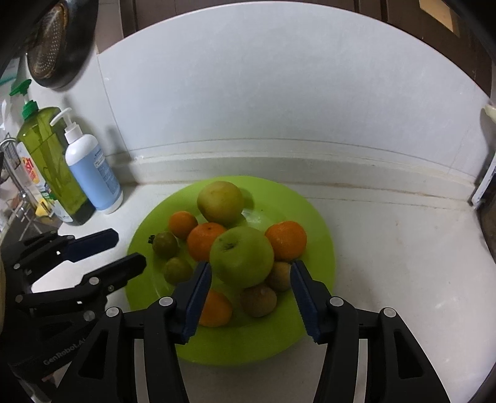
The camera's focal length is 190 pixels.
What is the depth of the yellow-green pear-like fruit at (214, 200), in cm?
20.2
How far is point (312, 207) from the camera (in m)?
0.205
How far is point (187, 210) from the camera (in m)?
0.228
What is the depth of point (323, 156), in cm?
23.3
